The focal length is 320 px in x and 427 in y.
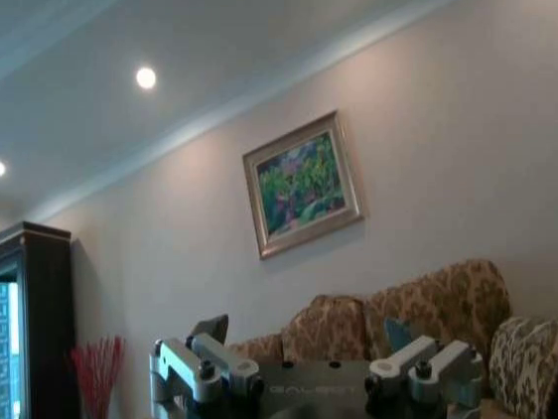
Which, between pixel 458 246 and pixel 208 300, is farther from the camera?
pixel 208 300

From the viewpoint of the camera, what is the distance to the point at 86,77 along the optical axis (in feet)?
7.57

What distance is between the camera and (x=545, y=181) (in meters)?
1.94

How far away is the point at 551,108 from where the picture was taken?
1977mm

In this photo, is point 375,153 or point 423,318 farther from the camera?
point 375,153

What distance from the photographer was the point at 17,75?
2166 mm

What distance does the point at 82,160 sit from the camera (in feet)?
9.87

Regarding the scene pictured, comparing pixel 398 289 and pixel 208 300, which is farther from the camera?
pixel 208 300

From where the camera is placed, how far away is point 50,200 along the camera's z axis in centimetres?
324.8

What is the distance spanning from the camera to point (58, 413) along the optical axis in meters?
2.51

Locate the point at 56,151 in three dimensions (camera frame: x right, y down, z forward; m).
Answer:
(-1.936, -0.378, 2.833)

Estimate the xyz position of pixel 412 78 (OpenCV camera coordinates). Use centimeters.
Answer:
(95.2, -69.9, 228.4)

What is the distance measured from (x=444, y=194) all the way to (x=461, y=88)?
561 millimetres

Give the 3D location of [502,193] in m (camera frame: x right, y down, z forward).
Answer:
(1.419, -0.078, 1.997)

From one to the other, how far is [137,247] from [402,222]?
2166 mm

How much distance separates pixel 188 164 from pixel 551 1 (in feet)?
9.00

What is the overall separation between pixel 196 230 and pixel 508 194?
2.24 metres

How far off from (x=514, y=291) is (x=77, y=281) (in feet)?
11.24

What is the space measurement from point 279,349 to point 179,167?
1.50m

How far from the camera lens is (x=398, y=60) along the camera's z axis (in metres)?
2.34

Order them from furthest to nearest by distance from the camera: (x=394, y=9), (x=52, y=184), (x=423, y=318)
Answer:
(x=52, y=184) → (x=394, y=9) → (x=423, y=318)

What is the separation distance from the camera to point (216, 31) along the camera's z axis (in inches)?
88.77

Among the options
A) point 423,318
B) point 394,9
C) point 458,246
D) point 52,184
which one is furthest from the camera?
point 52,184
